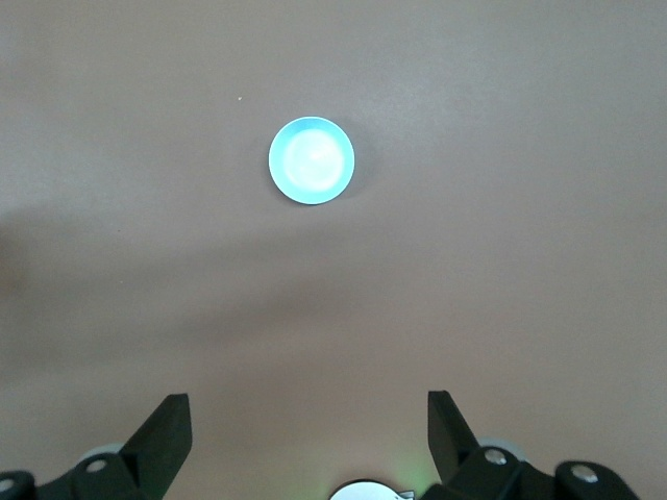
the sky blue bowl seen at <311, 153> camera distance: 23.5 in
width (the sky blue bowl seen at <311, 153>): 4.8 in
